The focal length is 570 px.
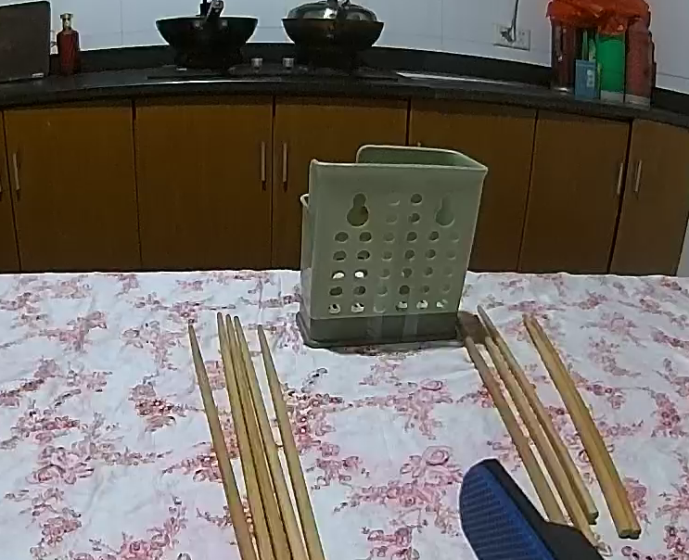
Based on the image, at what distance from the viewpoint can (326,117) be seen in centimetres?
153.6

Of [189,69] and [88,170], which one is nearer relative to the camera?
[88,170]

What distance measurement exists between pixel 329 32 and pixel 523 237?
2.866 ft

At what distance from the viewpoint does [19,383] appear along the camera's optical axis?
34.7 cm

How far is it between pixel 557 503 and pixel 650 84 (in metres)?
2.23

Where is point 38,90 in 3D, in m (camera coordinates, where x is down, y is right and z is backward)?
(-0.554, -0.838, -1.389)

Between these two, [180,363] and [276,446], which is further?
[180,363]

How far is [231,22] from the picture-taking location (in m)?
1.54

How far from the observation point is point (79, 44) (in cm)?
179.7

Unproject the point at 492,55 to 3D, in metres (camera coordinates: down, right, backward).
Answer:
(-0.882, 0.621, -2.112)

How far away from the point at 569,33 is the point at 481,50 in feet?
1.24

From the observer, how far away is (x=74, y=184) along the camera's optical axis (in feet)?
4.79

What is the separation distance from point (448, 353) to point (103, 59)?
73.49 inches

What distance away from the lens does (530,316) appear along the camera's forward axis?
0.52m

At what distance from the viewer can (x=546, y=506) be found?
29.1 centimetres

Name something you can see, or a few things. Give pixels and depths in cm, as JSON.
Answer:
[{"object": "pale green perforated utensil holder", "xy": [389, 249], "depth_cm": 42.6}, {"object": "table", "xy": [41, 370], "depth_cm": 36.4}, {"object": "black counter", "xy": [102, 82], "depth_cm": 144.7}]

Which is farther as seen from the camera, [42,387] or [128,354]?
[128,354]

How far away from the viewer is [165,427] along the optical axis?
32.9cm
